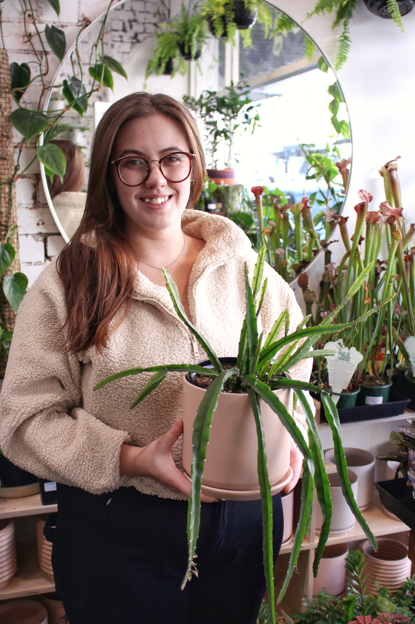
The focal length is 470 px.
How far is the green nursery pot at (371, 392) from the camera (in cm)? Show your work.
Endpoints: (356, 405), (391, 381)
Physical span ≈ 14.6 cm
Span in the image = √((391 − 356)² + (405 − 381)²) = 42 px
Depth = focal length × physical span / span in the image = 470 × 14.6 / 42 = 163.4 cm
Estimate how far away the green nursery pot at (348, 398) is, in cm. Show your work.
Endpoints: (359, 385), (337, 409)
Physical span ≈ 10.6 cm
Span in the image = √((359 − 337)² + (409 − 385)²) = 33 px
Depth = focal length × physical span / span in the image = 470 × 10.6 / 33 = 151.0 cm
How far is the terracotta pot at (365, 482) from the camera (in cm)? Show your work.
Endpoints: (331, 448), (369, 505)
Physical span ≈ 25.1 cm
Span in the image = √((369 − 331)² + (505 − 448)²) = 69 px
Depth = focal length × physical span / span in the image = 470 × 25.1 / 69 = 171.0 cm
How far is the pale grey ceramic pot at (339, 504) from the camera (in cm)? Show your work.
Endpoints: (336, 472), (332, 532)
Physical span ≈ 20.4 cm
Span in the image = √((336 − 332)² + (532 − 472)²) = 60 px
Depth = focal length × physical span / span in the image = 470 × 20.4 / 60 = 159.8 cm
